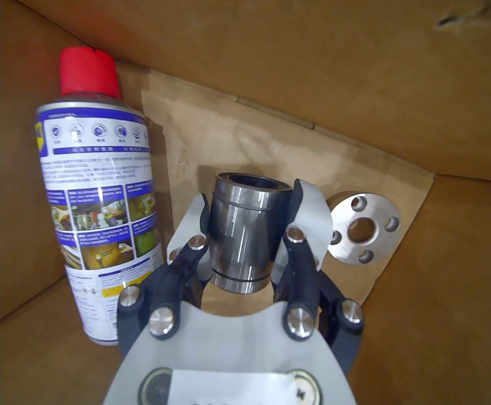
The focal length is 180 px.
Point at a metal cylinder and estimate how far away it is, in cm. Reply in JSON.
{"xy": [249, 206], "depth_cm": 9.5}
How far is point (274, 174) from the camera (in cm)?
15.0
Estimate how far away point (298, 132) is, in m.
0.141
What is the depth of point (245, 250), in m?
0.102
